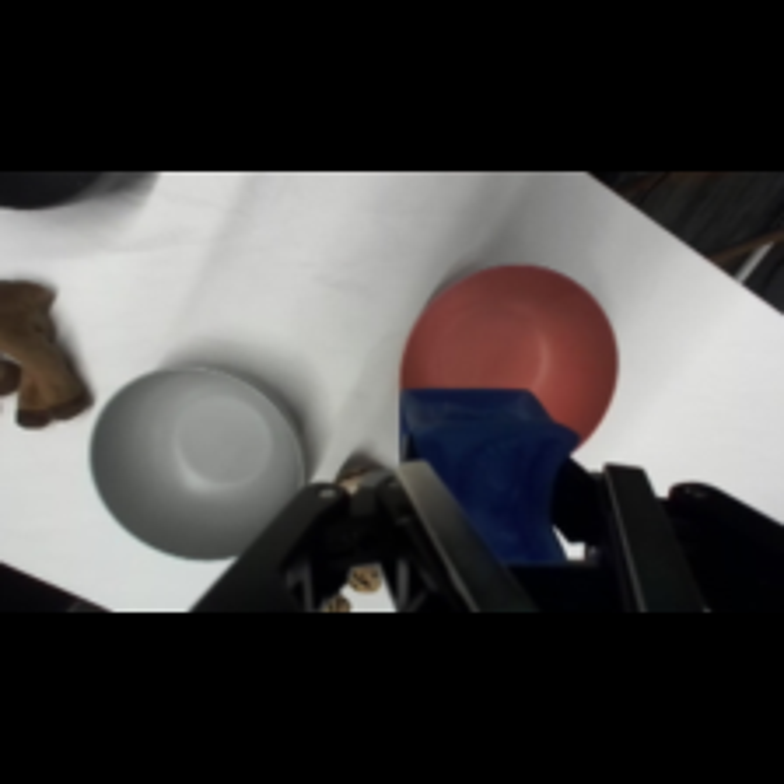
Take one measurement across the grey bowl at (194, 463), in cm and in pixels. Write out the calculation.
Actual size ≈ 16.3 cm
Edges: (126, 528), (262, 392)
Apparent size = √((262 - 126)² + (528 - 392)²) = 192 px
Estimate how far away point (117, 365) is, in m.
0.383
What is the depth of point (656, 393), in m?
0.403
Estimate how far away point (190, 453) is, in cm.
39.8
